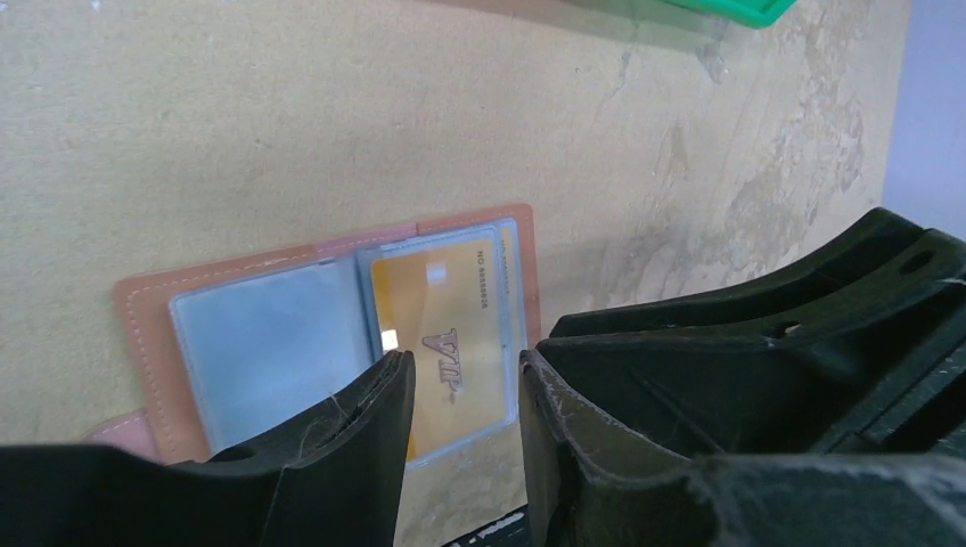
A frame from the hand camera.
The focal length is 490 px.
Operator: Compute the lateral displacement of the gold credit card near (438, 290) from the center of the fingertips. Answer in cm. Reply in plain English.
Robot: Approximately 1.3 centimetres left.
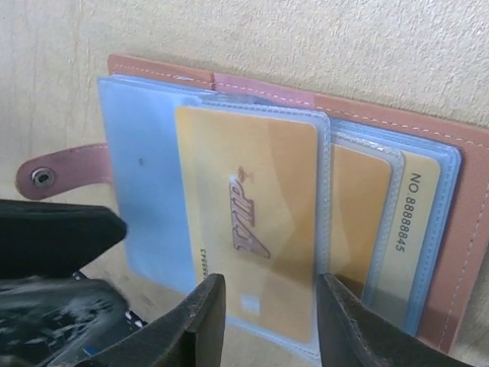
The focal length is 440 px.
Operator: Compute the lateral displacement of the gold VIP card near (247, 153) from the center of the fingertips. Answer in cm. Reply in plain English.
Robot: Approximately 0.8 centimetres left.
